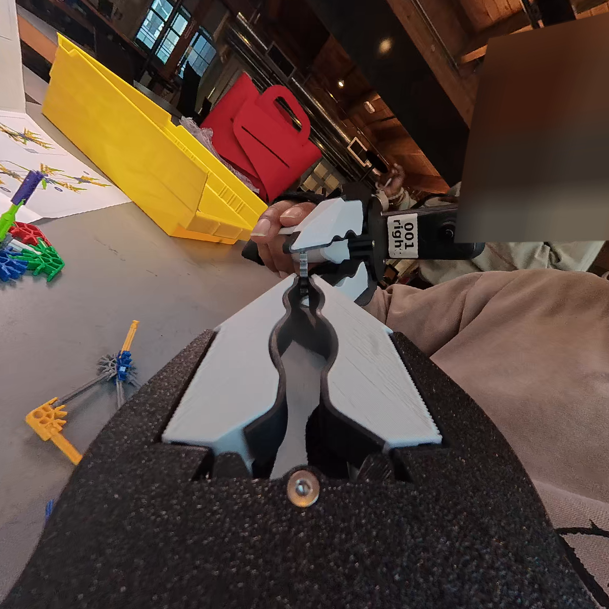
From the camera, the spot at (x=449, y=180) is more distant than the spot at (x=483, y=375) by 377.3 cm.
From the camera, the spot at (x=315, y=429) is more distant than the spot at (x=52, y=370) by 11.9 cm.
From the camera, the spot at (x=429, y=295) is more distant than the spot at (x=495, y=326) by 8.6 cm.
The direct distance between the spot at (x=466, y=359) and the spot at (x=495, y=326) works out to 5.7 cm.
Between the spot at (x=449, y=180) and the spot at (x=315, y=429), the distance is 472.7 cm.
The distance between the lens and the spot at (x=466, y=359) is 33.8 cm.
